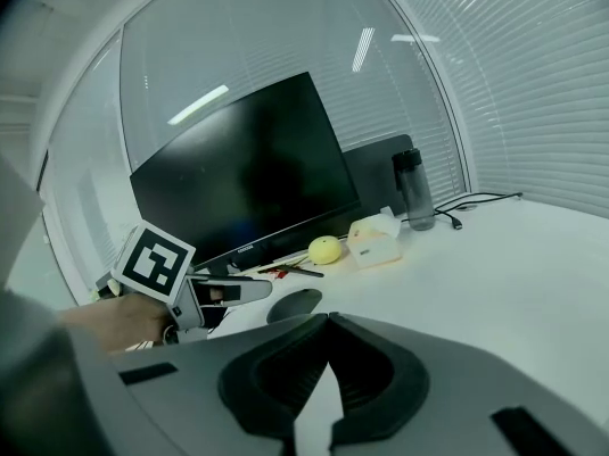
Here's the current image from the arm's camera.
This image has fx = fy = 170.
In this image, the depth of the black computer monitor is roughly thirty-eight centimetres.
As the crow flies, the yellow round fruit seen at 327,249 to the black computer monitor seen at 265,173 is twenty-three centimetres.
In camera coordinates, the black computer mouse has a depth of thirty centimetres.
